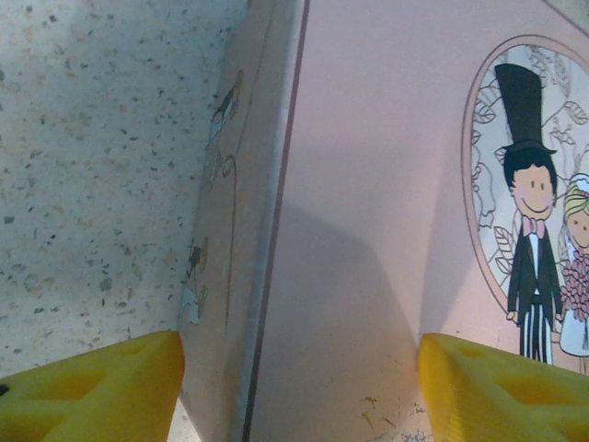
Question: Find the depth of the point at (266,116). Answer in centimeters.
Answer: Around 9.4 cm.

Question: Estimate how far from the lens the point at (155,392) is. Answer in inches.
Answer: Around 3.1 in.

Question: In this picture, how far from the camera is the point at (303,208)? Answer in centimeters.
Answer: Around 8.6 cm.

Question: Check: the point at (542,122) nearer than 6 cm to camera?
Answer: No.

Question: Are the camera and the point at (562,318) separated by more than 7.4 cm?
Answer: Yes.

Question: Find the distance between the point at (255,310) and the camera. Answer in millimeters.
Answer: Around 79 mm.

